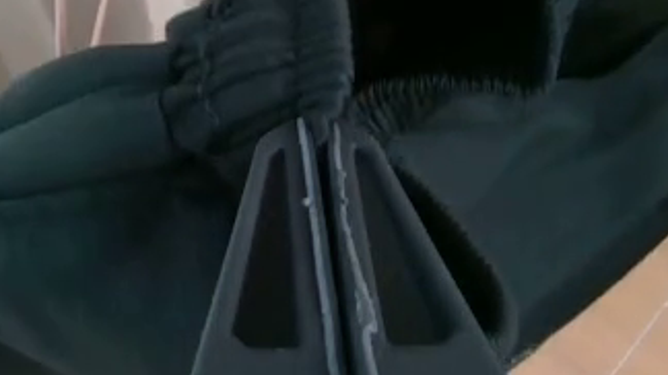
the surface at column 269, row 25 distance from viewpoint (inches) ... 6.3
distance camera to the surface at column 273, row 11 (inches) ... 6.3
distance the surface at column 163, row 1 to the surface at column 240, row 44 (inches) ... 32.4
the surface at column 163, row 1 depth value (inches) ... 36.3
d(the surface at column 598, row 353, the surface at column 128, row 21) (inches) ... 39.0
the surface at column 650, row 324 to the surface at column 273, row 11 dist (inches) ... 51.8
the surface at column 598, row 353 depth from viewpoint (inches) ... 49.8
